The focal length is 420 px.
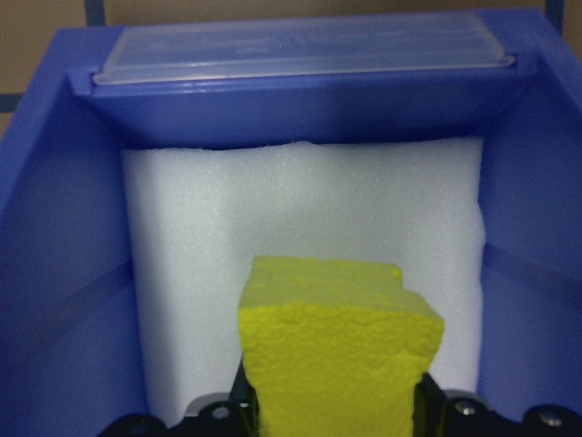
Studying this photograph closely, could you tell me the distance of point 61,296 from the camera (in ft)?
0.489

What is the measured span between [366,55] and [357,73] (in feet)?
0.033

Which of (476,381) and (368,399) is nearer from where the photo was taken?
(368,399)

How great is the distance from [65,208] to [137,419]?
0.084 metres

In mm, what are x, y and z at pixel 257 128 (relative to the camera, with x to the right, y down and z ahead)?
(-16, -40, 186)

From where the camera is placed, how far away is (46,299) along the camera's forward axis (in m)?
0.141

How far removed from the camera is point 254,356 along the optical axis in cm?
12.7

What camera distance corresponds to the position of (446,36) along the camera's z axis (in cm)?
16.5

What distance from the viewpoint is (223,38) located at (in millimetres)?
167

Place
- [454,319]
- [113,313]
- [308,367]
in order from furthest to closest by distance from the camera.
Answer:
[454,319] → [113,313] → [308,367]

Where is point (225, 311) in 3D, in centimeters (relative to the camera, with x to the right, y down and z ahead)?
(-3.3, 4.5, 20.5)

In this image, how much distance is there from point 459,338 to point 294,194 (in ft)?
0.363

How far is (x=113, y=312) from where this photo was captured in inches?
7.28

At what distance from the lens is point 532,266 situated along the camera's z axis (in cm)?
17.0

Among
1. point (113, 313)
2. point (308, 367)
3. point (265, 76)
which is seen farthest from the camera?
point (113, 313)

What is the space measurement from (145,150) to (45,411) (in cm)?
11.1

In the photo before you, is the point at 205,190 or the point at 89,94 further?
the point at 205,190

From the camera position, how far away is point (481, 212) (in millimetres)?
203

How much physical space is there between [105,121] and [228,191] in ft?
0.196

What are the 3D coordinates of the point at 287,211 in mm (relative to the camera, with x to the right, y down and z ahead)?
(-3, -3, 200)

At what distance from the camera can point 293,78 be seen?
155mm

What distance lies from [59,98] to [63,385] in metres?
0.102

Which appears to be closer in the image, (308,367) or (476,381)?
(308,367)
